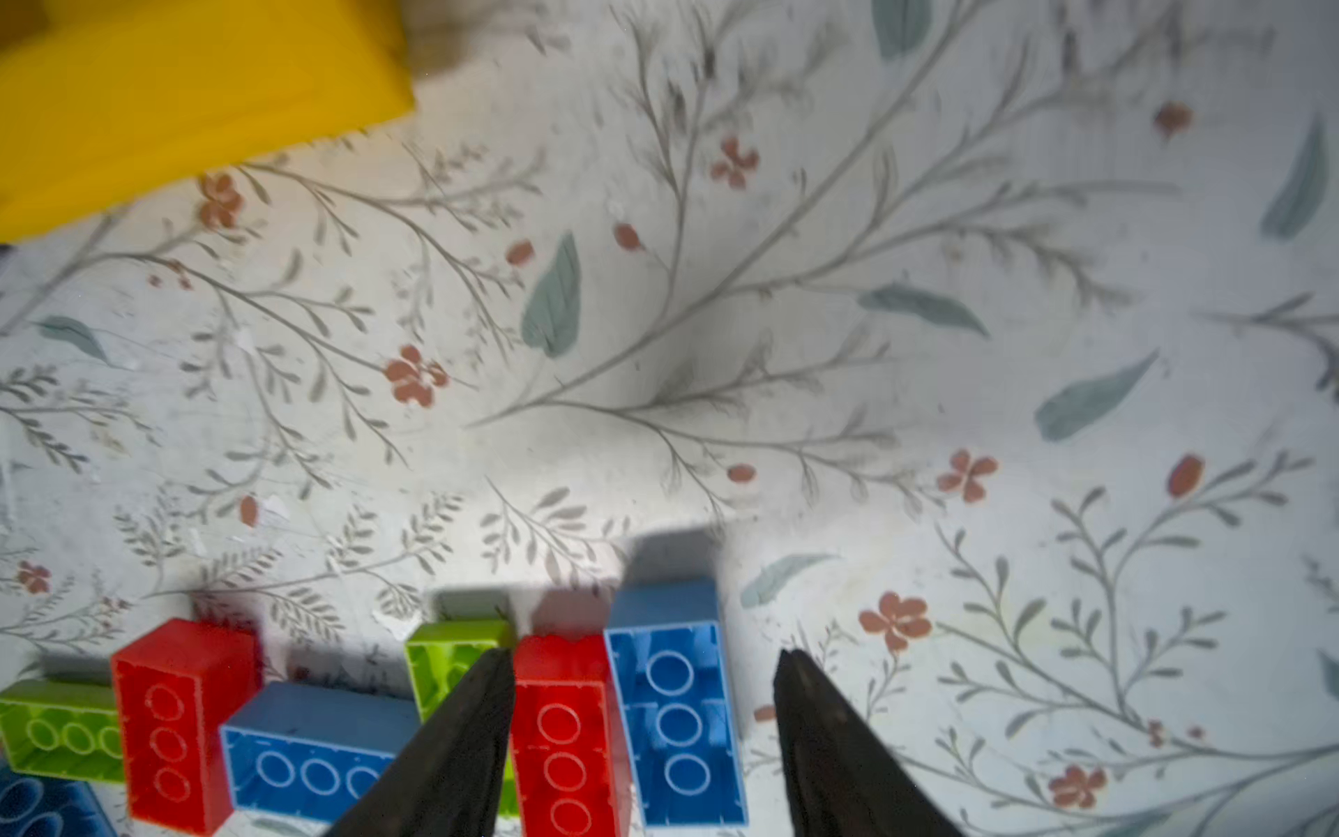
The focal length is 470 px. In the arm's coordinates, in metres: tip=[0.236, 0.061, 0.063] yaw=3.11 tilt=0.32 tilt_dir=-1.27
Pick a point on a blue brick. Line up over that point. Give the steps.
Blue brick: pixel (662, 635)
Going straight down, the gripper lands at: (671, 552)
Gap right in the picture ≈ -0.001 m
Gap up in the picture ≈ -0.016 m
Picture right, in the arm's axes = (cos(yaw), sin(yaw)) = (cos(3.11), sin(3.11)) = (-1.000, 0.032)
Picture up, in the arm's axes = (-sin(yaw), cos(yaw)) = (-0.032, -1.000)
Move = gap right × picture right + gap up × picture up = -0.001 × (-1.000, 0.032) + (-0.016) × (-0.032, -1.000) = (0.002, 0.016) m
Goal = tip + move = (0.236, 0.061) + (0.002, 0.016) = (0.238, 0.077) m
Length of the move = √(0.002² + 0.016²) = 0.016 m
Already lined up (within 0.02 m)? 0.016 < 0.02, so yes
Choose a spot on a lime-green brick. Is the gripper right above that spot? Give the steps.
Lime-green brick: pixel (443, 646)
Going straight down, the gripper lands at: (671, 552)
Gap right in the picture ≈ -0.075 m
Gap up in the picture ≈ -0.031 m
Picture right, in the arm's axes = (cos(yaw), sin(yaw)) = (cos(3.11), sin(3.11)) = (-1.000, 0.032)
Picture up, in the arm's axes = (-sin(yaw), cos(yaw)) = (-0.032, -1.000)
Move = gap right × picture right + gap up × picture up = -0.075 × (-1.000, 0.032) + (-0.031) × (-0.032, -1.000) = (0.076, 0.029) m
Goal = tip + move = (0.236, 0.061) + (0.076, 0.029) = (0.312, 0.090) m
Length of the move = √(0.076² + 0.029²) = 0.081 m
Lined up (within 0.02 m)? 0.081 ≥ 0.02, so no
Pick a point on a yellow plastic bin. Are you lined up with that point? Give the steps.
Yellow plastic bin: pixel (146, 91)
Going straight down, the gripper lands at: (671, 552)
Gap right in the picture ≈ -0.111 m
Gap up in the picture ≈ 0.112 m
Picture right, in the arm's axes = (cos(yaw), sin(yaw)) = (cos(3.11), sin(3.11)) = (-1.000, 0.032)
Picture up, in the arm's axes = (-sin(yaw), cos(yaw)) = (-0.032, -1.000)
Move = gap right × picture right + gap up × picture up = -0.111 × (-1.000, 0.032) + 0.112 × (-0.032, -1.000) = (0.107, -0.116) m
Goal = tip + move = (0.236, 0.061) + (0.107, -0.116) = (0.343, -0.055) m
Length of the move = √(0.107² + (-0.116)²) = 0.158 m
Lined up (within 0.02 m)? 0.158 ≥ 0.02, so no
